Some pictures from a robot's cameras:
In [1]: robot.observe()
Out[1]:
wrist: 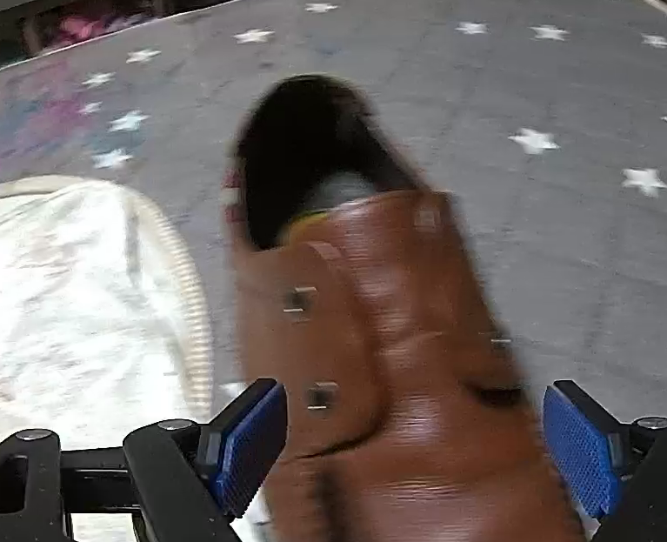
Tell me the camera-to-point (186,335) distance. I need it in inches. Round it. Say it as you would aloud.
Eleven inches

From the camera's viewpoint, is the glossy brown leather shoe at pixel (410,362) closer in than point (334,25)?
Yes

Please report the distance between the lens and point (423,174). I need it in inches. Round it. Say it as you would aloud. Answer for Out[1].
Fourteen inches

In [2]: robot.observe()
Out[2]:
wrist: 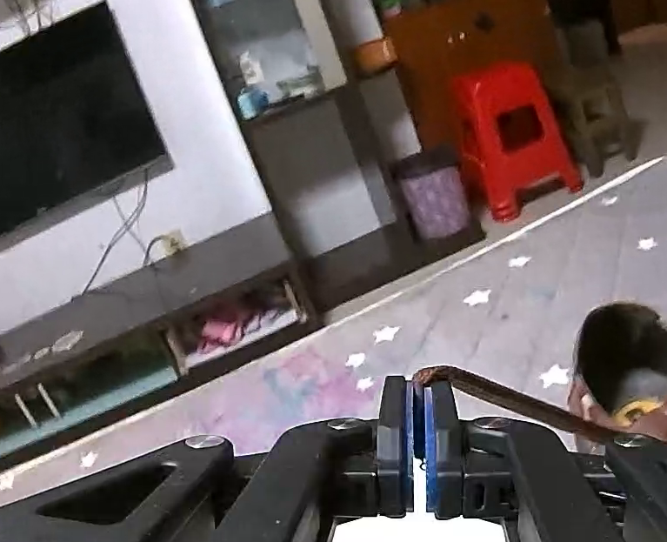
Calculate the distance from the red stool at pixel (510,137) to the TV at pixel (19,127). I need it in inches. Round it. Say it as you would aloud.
Seventy inches

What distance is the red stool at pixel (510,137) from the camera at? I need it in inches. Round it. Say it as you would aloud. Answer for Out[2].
Eighty-eight inches

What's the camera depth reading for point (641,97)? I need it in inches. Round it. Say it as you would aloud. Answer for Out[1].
Fifteen inches

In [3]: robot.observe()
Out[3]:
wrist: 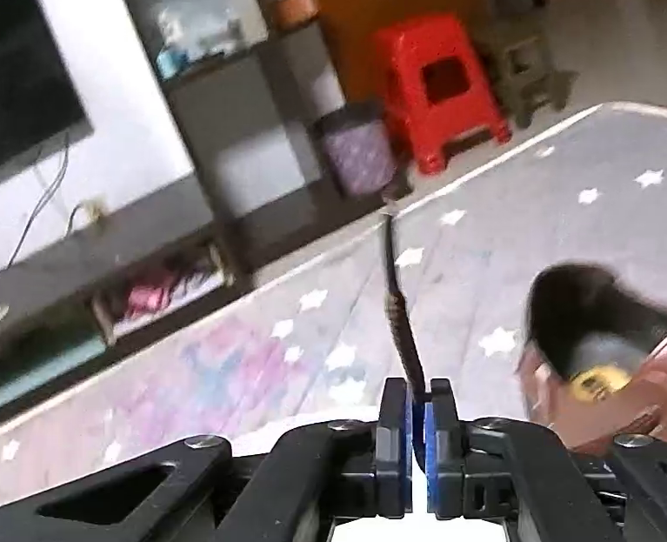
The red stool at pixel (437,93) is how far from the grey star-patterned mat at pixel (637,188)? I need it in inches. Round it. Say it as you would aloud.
Seventy-one inches

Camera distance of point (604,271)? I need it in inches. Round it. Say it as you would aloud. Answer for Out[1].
Eleven inches

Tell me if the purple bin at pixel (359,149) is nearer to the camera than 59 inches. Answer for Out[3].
No

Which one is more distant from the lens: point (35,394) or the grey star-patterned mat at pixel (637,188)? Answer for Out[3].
Point (35,394)

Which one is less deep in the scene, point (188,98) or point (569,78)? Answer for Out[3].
Point (188,98)

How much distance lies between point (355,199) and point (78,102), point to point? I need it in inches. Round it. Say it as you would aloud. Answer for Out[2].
Forty-three inches

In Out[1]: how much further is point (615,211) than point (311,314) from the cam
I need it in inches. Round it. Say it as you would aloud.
Five inches

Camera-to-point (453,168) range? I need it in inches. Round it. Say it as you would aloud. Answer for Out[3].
Eighty-seven inches

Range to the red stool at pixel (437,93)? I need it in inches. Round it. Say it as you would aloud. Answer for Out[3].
Eighty-seven inches

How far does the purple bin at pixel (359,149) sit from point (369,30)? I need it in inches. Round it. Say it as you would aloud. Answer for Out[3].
Twenty-one inches

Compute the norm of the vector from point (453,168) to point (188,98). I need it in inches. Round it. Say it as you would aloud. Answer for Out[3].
Thirty-eight inches

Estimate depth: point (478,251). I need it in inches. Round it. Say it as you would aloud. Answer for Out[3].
Twenty-one inches

